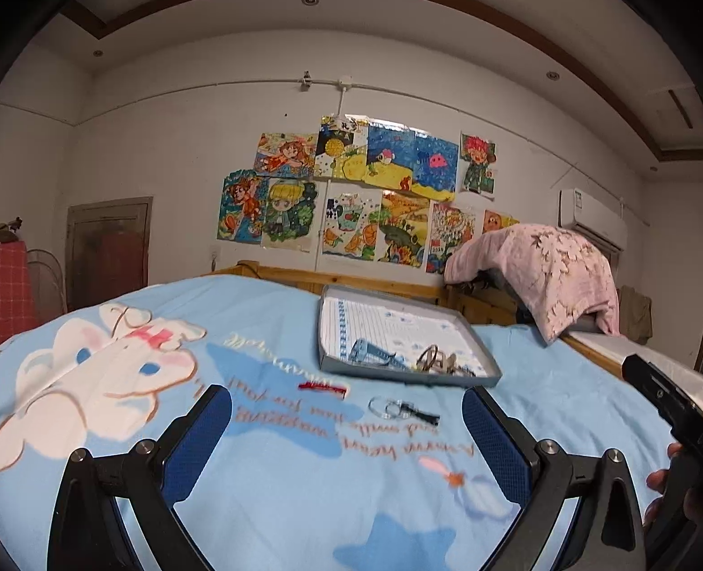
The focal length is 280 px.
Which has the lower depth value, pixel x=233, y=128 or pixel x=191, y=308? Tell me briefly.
Pixel x=191, y=308 is nearer.
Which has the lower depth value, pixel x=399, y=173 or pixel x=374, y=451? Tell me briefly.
Pixel x=374, y=451 is nearer.
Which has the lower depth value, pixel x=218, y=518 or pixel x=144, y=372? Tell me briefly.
Pixel x=218, y=518 is nearer.
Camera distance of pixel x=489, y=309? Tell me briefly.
107.5 cm.
